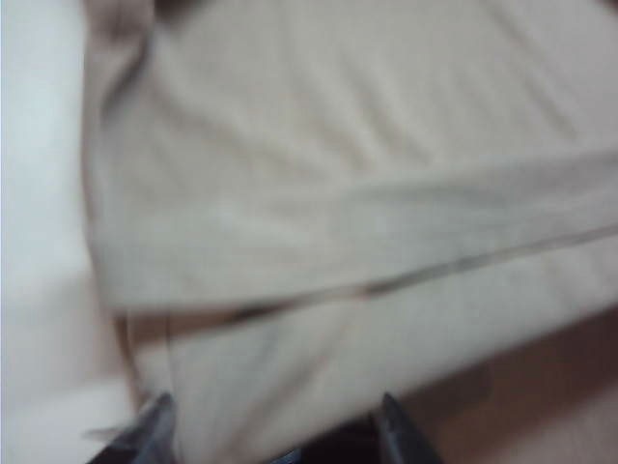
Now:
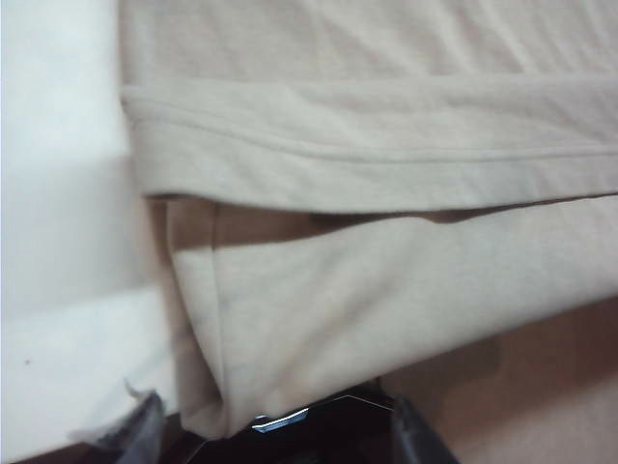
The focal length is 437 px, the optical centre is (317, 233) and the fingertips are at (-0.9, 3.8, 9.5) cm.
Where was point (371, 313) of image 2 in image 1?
[312, 379]
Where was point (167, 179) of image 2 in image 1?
[122, 294]
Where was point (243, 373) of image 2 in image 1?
[197, 445]
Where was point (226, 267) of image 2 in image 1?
[179, 354]
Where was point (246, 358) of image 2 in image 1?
[199, 431]
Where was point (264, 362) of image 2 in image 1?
[215, 432]
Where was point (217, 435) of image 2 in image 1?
out of view
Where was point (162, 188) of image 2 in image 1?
[119, 303]
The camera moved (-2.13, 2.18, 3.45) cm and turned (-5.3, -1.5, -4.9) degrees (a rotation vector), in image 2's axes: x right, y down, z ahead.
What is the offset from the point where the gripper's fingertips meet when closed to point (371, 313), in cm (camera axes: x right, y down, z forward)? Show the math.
Same point in image 1: (312, 379)
Lens distortion: small
With the camera's turn undone = (312, 379) rotated by (5.3, 1.5, 4.9) degrees = (313, 335)
Disparity in x = 313 - 371 = -58 px
Pixels from centre = 313 - 317 = -4 px
Depth = (focal length * move right - pixels from centre * move ahead) / disparity = (437 * (-2.13) - (-4) * 3.45) / (-58) = (-930.81 - (-13.8)) / (-58) = -917.01 / (-58) = 15.8 cm
Right of the camera = (x - centre x) * depth / focal length = (371 - 317) * 15.8 / 437 = 2.0 cm
Down from the camera = (y - centre y) * depth / focal length = (313 - 233) * 15.8 / 437 = 2.9 cm
Offset = (right, down, depth) - fingertips = (2.0, 2.9, 15.8) - (-0.9, 3.8, 9.5) = (2.9, -0.9, 6.3) cm
If I closed now, would that point be between the fingertips? no
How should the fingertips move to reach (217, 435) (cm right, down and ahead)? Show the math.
Same point in image 1: out of view, so can't triangulate
Depth ≈ 13.2 cm
Right of the camera = (x - centre x) * depth / focal length = (217 - 317) * 13.2 / 437 = -3.0 cm
Down from the camera = (y - centre y) * depth / focal length = (435 - 233) * 13.2 / 437 = 6.1 cm
Offset = (right, down, depth) - fingertips = (-3.0, 6.1, 13.2) - (-0.9, 3.8, 9.5) = (-2.1, 2.3, 3.7) cm
If I closed now, would that point be between the fingertips? no
